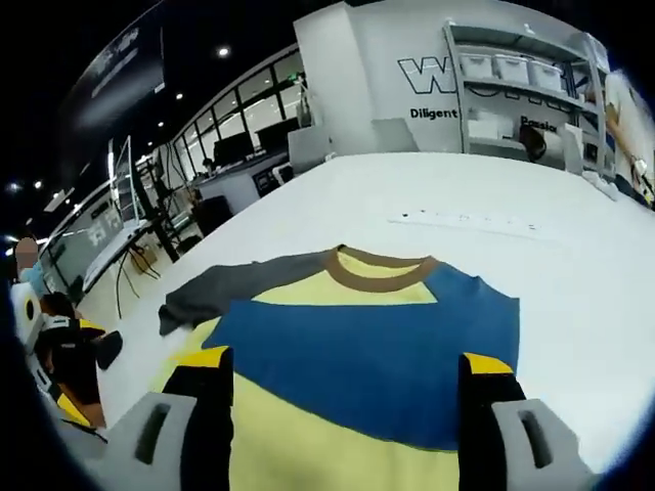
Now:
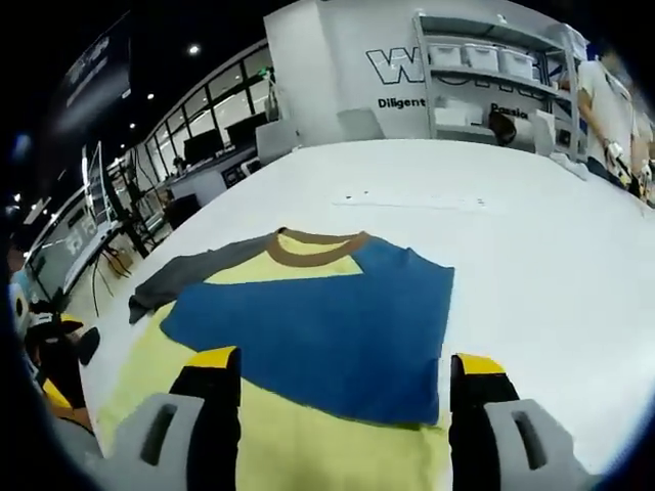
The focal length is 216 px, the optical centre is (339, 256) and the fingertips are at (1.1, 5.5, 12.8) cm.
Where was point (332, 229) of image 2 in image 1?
[391, 249]
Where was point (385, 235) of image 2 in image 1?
[449, 260]
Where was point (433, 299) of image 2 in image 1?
[502, 332]
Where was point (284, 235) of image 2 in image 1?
[343, 254]
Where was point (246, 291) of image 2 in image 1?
[304, 313]
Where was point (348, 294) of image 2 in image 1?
[419, 323]
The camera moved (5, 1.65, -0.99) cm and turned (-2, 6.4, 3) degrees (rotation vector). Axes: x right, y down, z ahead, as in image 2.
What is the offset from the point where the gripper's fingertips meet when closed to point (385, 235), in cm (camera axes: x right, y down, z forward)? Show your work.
In image 1: (449, 260)
Lens distortion: too large to triangulate
Estimated depth: about 26.4 cm
Right of the camera = (x - centre x) * depth / focal length = (385 - 339) * 26.4 / 216 = 5.6 cm
Down from the camera = (y - centre y) * depth / focal length = (235 - 256) * 26.4 / 216 = -2.6 cm
Offset = (right, down, depth) - fingertips = (5.6, -2.6, 26.4) - (1.1, 5.5, 12.8) = (4.5, -8.1, 13.6) cm
Would closing now pinch that exact spot? no
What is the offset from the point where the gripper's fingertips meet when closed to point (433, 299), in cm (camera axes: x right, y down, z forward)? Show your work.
In image 1: (502, 332)
Lens distortion: too large to triangulate
Estimated depth: about 17.2 cm
Right of the camera: about 8.1 cm
Down from the camera: about 3.7 cm
Offset = (right, down, depth) - fingertips = (8.1, 3.7, 17.2) - (1.1, 5.5, 12.8) = (7.0, -1.8, 4.4) cm
Would closing now pinch that exact spot? no
